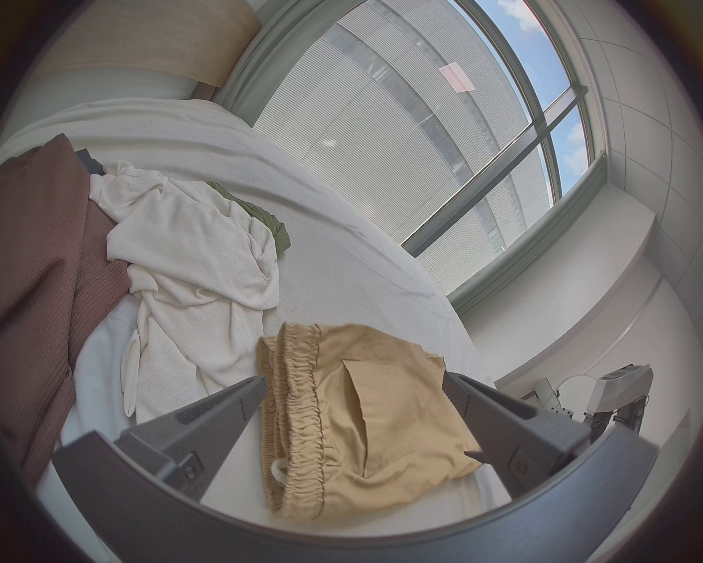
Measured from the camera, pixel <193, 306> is 117 millimetres away.
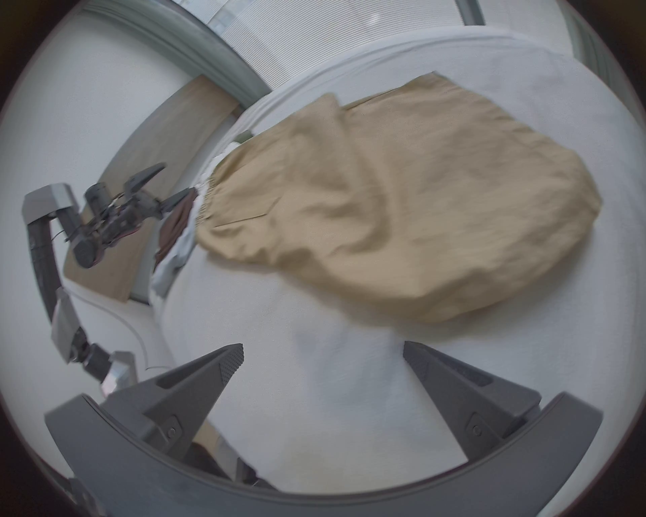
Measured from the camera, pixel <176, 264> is 374 millimetres away.
